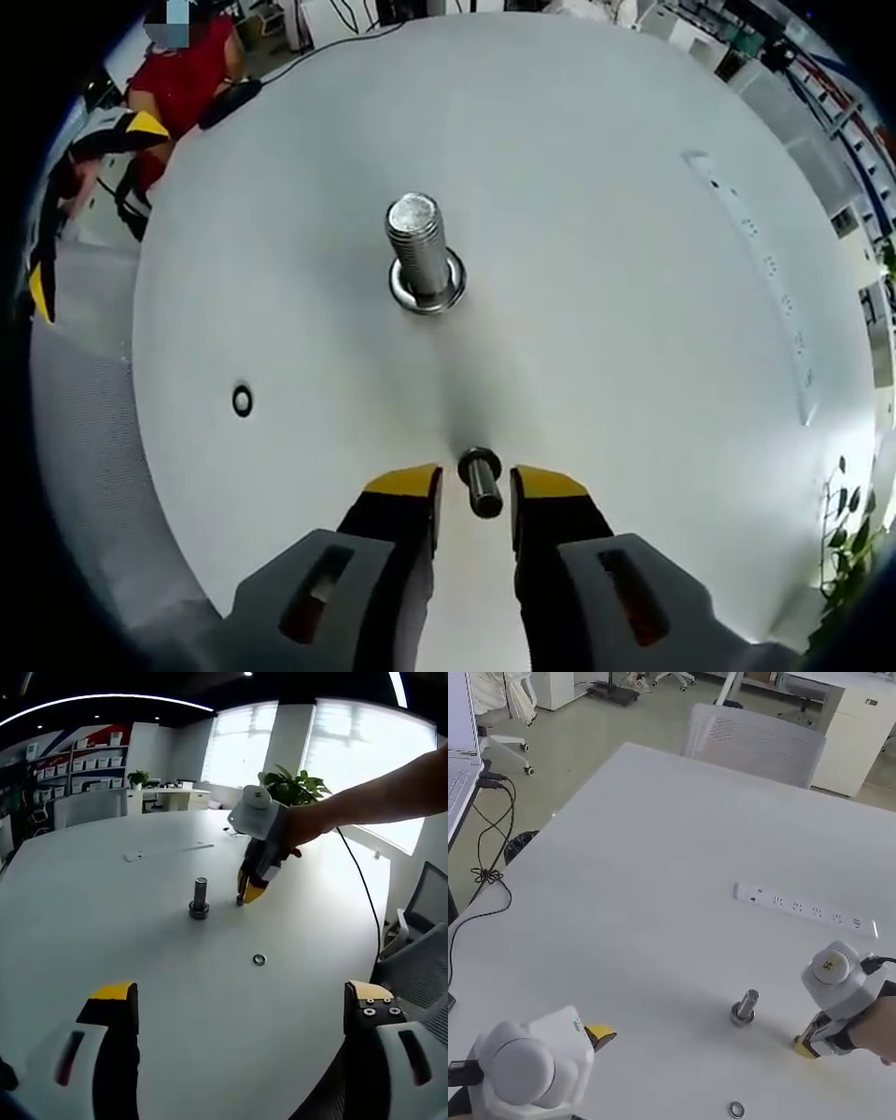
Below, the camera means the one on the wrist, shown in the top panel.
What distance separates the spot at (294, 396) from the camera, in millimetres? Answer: 144
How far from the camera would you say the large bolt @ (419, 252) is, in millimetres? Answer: 98
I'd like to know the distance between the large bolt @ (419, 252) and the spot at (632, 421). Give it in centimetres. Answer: 13.7
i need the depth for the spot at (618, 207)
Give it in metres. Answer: 0.167
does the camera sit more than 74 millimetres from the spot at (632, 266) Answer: Yes
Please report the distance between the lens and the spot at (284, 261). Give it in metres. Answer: 0.161
